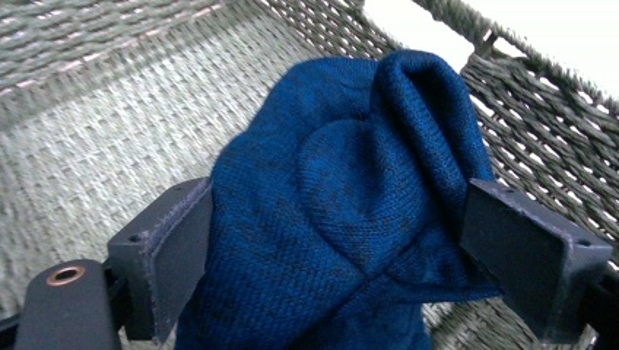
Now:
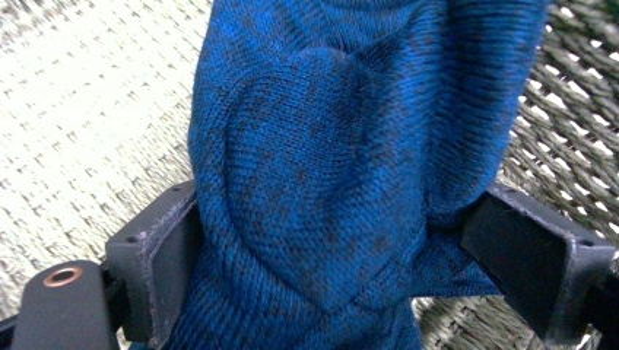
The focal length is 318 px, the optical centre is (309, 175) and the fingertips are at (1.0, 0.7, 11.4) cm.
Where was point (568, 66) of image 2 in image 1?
[543, 133]
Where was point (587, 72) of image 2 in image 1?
[556, 138]
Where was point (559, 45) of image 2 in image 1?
[535, 119]
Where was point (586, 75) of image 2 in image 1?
[555, 140]
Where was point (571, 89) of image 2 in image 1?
[547, 150]
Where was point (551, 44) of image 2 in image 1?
[529, 117]
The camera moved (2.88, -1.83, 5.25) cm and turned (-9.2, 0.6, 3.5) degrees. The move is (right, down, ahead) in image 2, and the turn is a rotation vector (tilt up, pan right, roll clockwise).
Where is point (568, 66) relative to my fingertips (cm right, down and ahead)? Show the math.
In image 1: (543, 133)
Lens distortion: small
Without the rotation = (543, 133) rotated by (9.2, -0.6, -3.5) degrees = (542, 65)
Shift in x = 542 - 568 = -26 px
Pixels from centre = 542 - 309 = 233 px
Depth = (focal length * move right - pixels from centre * move ahead) / shift = (318 * 2.88 - 233 * 5.25) / (-26) = (915.84 - 1223.25) / (-26) = -307.41 / (-26) = 11.8 cm
Right of the camera = (x - centre x) * depth / focal length = (568 - 309) * 11.8 / 318 = 9.6 cm
Down from the camera = (y - centre y) * depth / focal length = (66 - 175) * 11.8 / 318 = -4.0 cm
Offset = (right, down, depth) - fingertips = (9.6, -4.0, 11.8) - (1.0, 0.7, 11.4) = (8.6, -4.7, 0.4) cm
Between the fingers? no
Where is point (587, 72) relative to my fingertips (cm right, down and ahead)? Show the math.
In image 1: (556, 138)
Lens distortion: small
Without the rotation = (556, 138) rotated by (9.2, -0.6, -3.5) degrees = (555, 70)
Shift in x = 555 - 587 = -32 px
Pixels from centre = 555 - 309 = 246 px
Depth = (focal length * move right - pixels from centre * move ahead) / shift = (318 * 2.88 - 246 * 5.25) / (-32) = (915.84 - 1291.5) / (-32) = -375.66 / (-32) = 11.7 cm
Right of the camera = (x - centre x) * depth / focal length = (587 - 309) * 11.7 / 318 = 10.2 cm
Down from the camera = (y - centre y) * depth / focal length = (72 - 175) * 11.7 / 318 = -3.8 cm
Offset = (right, down, depth) - fingertips = (10.2, -3.8, 11.7) - (1.0, 0.7, 11.4) = (9.2, -4.5, 0.3) cm
Between the fingers? no
